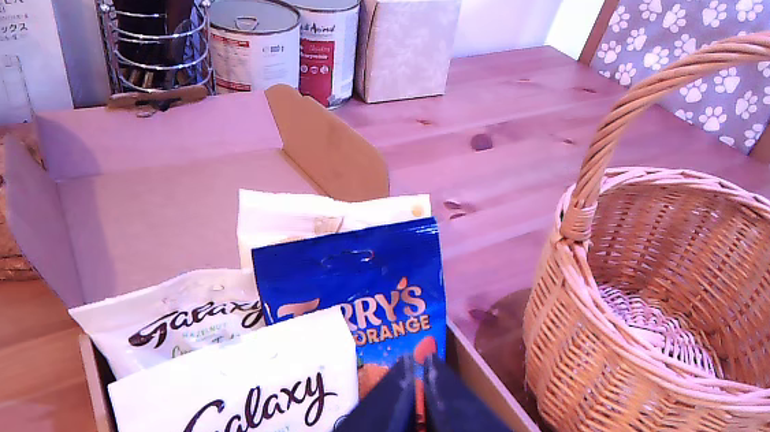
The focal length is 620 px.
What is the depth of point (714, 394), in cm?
29.8
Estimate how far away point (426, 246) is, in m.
0.359
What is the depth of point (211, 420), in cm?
29.2
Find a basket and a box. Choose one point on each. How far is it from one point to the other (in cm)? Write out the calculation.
Basket: pixel (676, 324), depth: about 49.2 cm
Box: pixel (405, 28), depth: about 71.1 cm
Difference in the image plane: about 37.6 cm
Depth difference = 71.1 - 49.2 = 21.9 cm
Total distance = sqrt(difference in the image plane^2 + depth difference^2) = sqrt(37.6^2 + 21.9^2) = 43.5 cm
